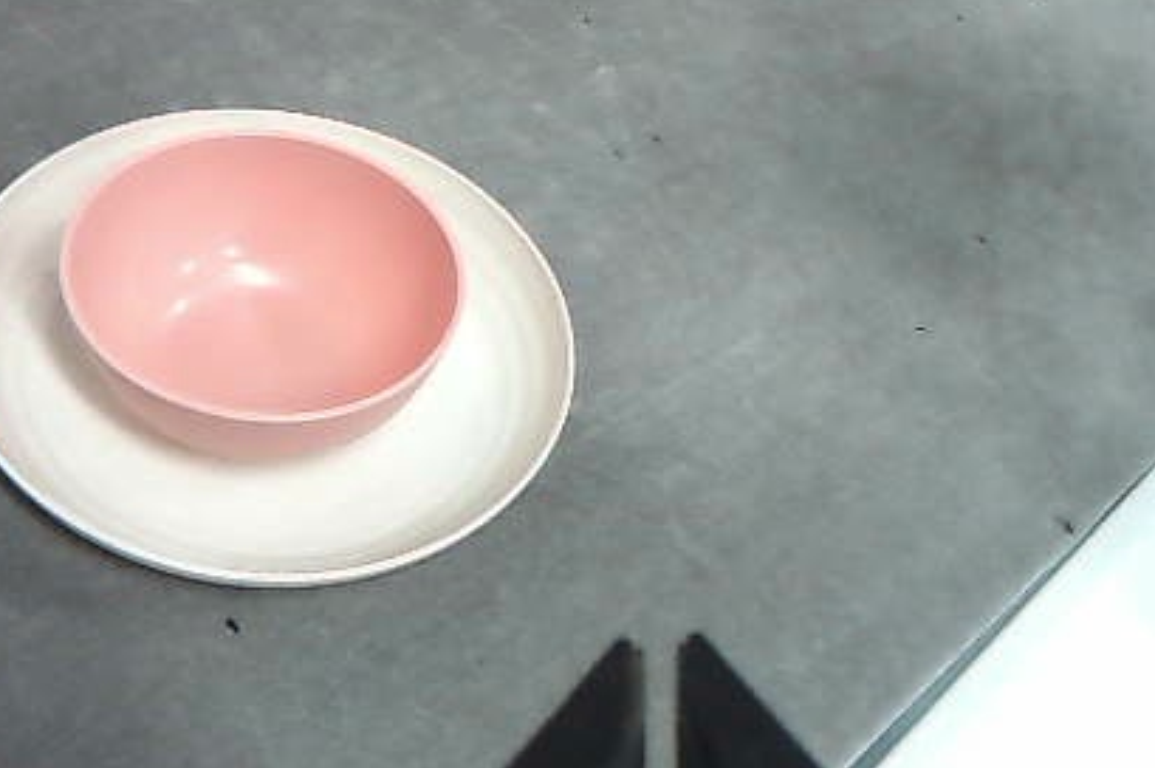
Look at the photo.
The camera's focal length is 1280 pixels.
Q: If I pad the canvas so the bowl near column 261, row 283 ends up centred, which side needs the extra padding, right or left?
A: Left
Q: Sweeping your eyes across from the right edge, would the bowl near column 261, row 283 be seen before or after the midpoint?
A: After
